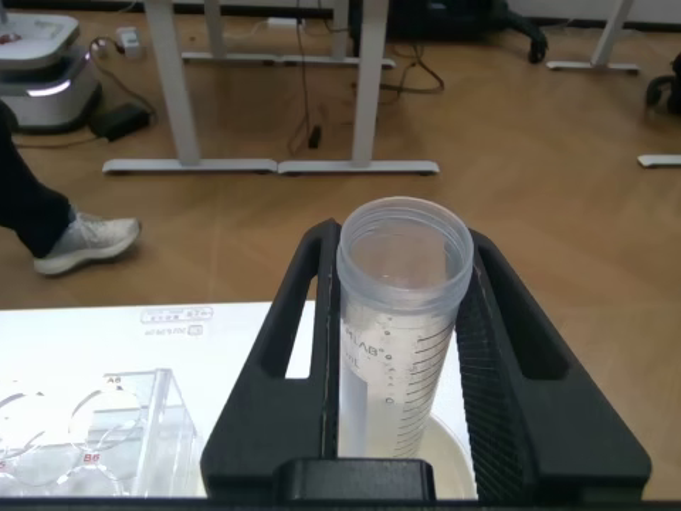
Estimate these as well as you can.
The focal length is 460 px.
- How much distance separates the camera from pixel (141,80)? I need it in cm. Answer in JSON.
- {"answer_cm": 214.3}
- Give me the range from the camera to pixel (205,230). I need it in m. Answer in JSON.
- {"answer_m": 1.445}
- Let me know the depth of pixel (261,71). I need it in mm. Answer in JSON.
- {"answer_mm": 2255}
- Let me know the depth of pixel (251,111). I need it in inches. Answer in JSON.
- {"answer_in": 78.0}
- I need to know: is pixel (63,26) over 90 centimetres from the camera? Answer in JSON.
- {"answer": true}
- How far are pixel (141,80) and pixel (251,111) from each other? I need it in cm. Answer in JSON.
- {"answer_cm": 59.0}
